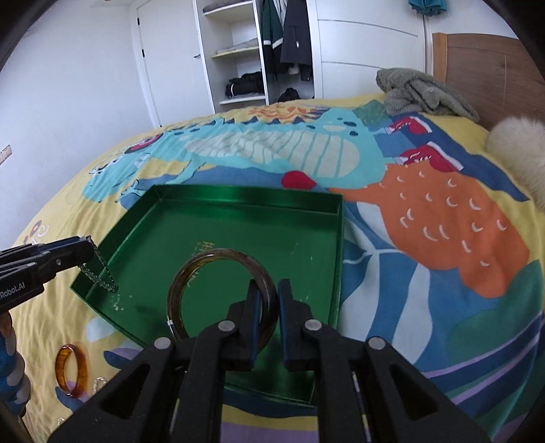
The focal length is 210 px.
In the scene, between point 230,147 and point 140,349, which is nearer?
point 140,349

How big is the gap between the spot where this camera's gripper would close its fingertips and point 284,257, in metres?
0.091

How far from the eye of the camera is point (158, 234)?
267mm

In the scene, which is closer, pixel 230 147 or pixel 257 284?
pixel 257 284

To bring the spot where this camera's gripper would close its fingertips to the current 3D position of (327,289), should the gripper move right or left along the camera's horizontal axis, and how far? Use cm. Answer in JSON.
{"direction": "right", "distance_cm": 5.3}

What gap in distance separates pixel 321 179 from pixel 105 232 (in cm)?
38.1

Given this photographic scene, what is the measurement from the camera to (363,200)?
255 millimetres

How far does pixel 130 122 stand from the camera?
1.666 metres

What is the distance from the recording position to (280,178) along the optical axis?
31.5 cm

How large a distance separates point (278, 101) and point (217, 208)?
55.03 inches

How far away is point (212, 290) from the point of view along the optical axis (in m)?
0.199

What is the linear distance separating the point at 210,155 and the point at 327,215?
30.2 centimetres

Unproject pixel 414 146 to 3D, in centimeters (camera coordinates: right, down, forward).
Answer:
(29.0, -16.7, 32.1)

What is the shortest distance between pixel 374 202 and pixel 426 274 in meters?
0.123

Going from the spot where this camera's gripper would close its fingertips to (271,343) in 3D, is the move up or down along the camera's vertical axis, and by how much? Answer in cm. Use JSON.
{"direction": "down", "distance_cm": 5.8}

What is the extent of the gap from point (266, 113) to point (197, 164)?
0.433 m

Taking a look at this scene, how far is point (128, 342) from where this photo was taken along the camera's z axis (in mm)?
154

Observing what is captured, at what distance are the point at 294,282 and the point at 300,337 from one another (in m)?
0.122

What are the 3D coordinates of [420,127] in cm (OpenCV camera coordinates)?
(34.5, -23.3, 34.2)

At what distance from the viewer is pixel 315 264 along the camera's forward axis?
0.208 meters

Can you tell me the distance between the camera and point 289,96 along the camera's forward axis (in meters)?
1.289

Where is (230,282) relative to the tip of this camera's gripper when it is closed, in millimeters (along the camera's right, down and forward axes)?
(-40, 17, 75)

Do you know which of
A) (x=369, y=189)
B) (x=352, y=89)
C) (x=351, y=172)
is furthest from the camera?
(x=352, y=89)

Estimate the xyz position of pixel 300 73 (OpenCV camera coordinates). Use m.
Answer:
(0.219, -1.115, 1.180)

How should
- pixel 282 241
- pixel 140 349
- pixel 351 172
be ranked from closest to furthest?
1. pixel 140 349
2. pixel 282 241
3. pixel 351 172

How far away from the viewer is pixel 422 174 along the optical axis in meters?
0.256

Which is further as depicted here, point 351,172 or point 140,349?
point 351,172
